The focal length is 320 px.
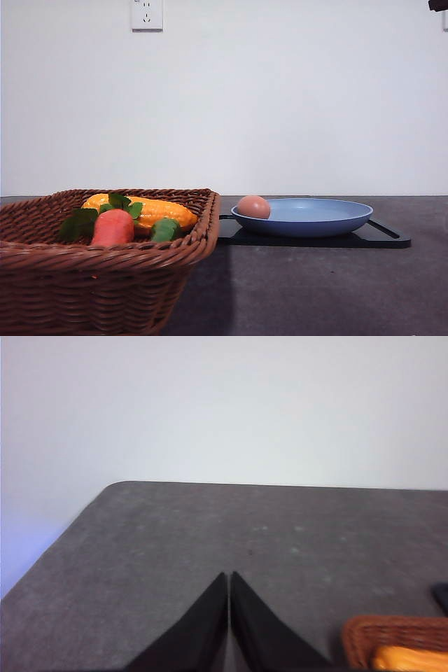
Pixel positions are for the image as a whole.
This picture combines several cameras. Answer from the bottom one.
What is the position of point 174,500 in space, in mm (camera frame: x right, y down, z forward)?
(-134, -6, 730)

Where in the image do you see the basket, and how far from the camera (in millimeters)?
[371,633], 345 millimeters

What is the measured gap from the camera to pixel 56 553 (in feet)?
1.784

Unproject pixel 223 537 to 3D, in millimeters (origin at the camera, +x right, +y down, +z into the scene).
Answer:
(-18, 65, 598)

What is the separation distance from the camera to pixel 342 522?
2.149 ft

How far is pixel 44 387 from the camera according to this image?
0.709 meters

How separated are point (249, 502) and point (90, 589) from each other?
0.382 metres

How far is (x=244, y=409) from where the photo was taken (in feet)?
2.387

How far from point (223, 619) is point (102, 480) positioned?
79.0 centimetres

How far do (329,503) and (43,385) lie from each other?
2.270ft

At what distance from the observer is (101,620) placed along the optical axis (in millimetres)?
419

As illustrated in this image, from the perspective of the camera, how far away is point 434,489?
81.2 centimetres

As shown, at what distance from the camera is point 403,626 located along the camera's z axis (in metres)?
0.346

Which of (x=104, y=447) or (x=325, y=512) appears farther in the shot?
(x=104, y=447)

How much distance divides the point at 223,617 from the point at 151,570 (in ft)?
1.430

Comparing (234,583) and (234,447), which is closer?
(234,583)

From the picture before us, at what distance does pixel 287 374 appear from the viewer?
69.3 centimetres

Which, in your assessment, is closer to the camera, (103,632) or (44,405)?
(103,632)
